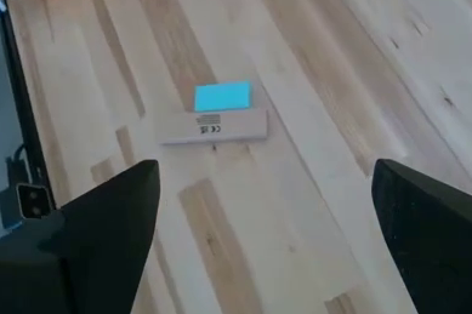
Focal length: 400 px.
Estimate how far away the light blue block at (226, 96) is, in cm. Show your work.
Real size ≈ 6.0 cm
Edge pixels: (196, 98), (251, 95)
Size in the image = √((251 - 196)² + (98 - 95)²) = 55 px
Distance from the camera = focal length · real size / size in the image = 400 · 6.0 / 55 = 43.6 cm
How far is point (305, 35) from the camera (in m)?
0.436
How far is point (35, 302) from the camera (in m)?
0.052
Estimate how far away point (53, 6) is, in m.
0.565
